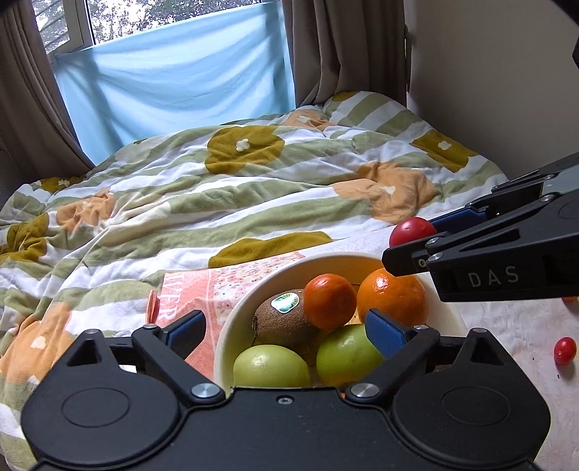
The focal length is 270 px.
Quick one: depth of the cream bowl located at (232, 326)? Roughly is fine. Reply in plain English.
Depth: 0.21 metres.
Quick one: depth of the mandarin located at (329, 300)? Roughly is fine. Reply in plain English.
Depth: 0.18 metres.
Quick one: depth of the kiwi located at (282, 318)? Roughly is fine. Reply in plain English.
Depth: 0.19 metres.
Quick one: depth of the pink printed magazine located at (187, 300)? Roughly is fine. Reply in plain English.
Depth: 0.27 metres.
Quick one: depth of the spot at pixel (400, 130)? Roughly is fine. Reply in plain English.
Depth: 0.89 metres.
